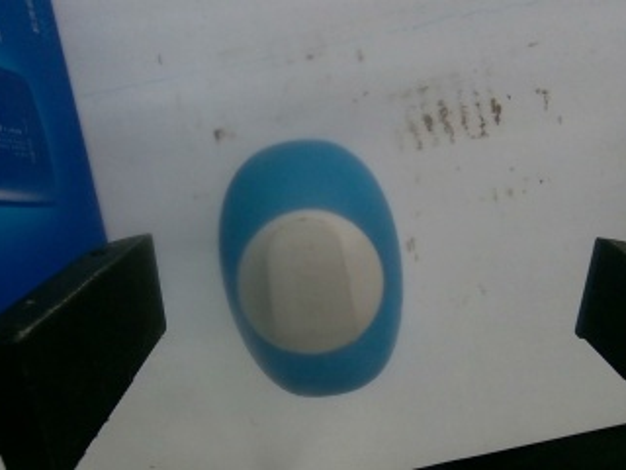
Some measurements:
point (6, 261) distance from viewpoint: 0.191 meters
the white sheet at (540, 138) distance from viewpoint: 0.275 meters
point (108, 234) distance from viewpoint: 0.281 meters
point (231, 439) distance from viewpoint: 0.299 meters
point (4, 20) distance from viewpoint: 0.214 meters
point (564, 153) distance from viewpoint: 0.276 meters
point (6, 261) distance from the white sheet at (540, 138): 0.307 meters
true distance point (231, 439) to point (564, 153): 0.300 meters
